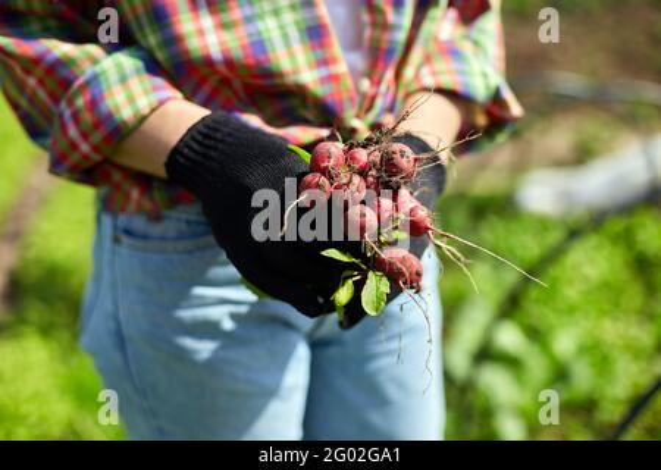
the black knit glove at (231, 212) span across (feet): 0.3
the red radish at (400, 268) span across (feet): 0.1
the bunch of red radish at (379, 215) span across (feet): 0.4
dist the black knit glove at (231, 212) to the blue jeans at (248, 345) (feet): 0.6
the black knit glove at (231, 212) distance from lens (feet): 4.2
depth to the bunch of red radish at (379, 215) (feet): 4.1
